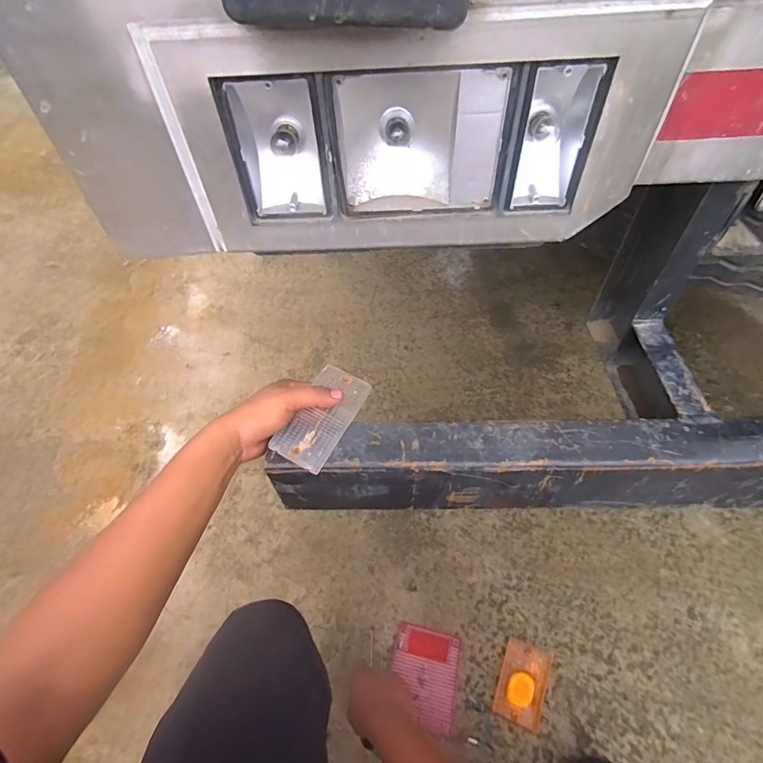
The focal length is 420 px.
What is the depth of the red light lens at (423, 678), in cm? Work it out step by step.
Opposite edges: (444, 633), (433, 732)
Physical size ≈ 17.9 cm
Size in pixels = √((444 - 433)² + (732 - 633)²) = 100 px
Depth = focal length · physical size / size in pixels = 420 · 17.9 / 100 = 75.2 cm
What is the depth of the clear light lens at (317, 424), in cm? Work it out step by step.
Opposite edges: (348, 373), (290, 461)
Physical size ≈ 11.9 cm
Size in pixels = √((348 - 290)² + (461 - 373)²) = 105 px
Depth = focal length · physical size / size in pixels = 420 · 11.9 / 105 = 47.6 cm
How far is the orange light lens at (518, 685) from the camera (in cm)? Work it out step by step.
Opposite edges: (532, 645), (512, 723)
Physical size ≈ 14.2 cm
Size in pixels = √((532 - 512)² + (723 - 645)²) = 81 px
Depth = focal length · physical size / size in pixels = 420 · 14.2 / 81 = 73.6 cm
